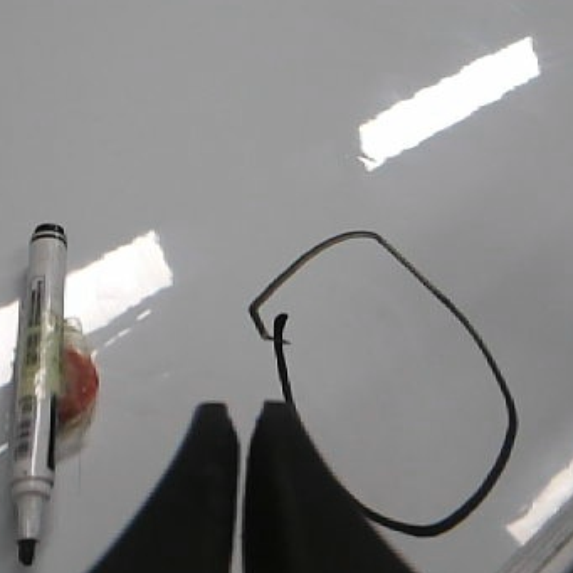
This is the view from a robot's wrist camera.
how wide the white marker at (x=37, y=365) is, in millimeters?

About 16 mm

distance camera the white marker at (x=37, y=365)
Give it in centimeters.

About 30.8 cm

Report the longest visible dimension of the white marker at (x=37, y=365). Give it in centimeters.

About 13.4 cm

